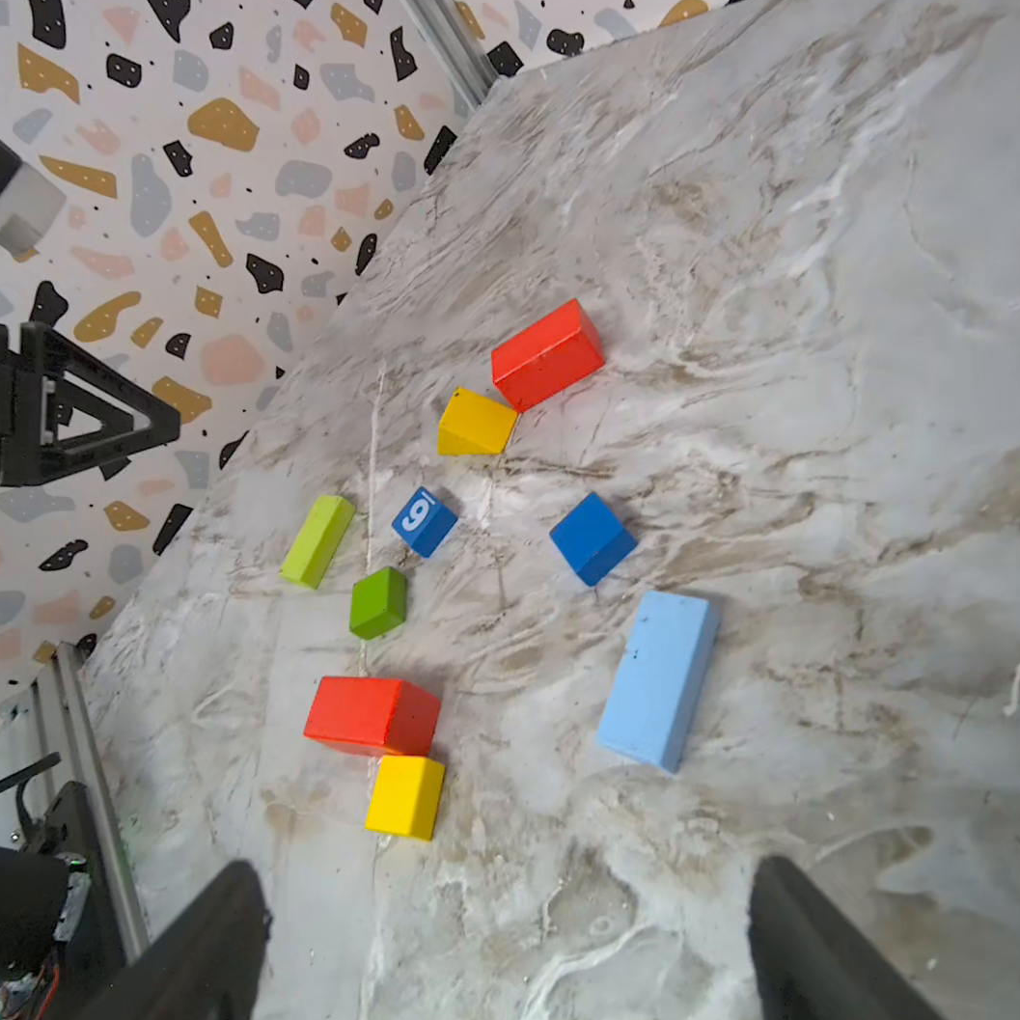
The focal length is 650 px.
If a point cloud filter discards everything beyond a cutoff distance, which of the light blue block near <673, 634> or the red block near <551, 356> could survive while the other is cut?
the light blue block
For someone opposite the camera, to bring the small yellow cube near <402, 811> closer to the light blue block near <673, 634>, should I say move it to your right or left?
left
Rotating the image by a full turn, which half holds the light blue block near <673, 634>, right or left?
right
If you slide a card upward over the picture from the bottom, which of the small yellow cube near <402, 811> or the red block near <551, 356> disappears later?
the red block
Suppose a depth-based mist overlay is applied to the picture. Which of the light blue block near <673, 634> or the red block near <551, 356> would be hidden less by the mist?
the light blue block
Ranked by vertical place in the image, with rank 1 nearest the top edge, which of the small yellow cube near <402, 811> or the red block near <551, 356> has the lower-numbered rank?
the red block
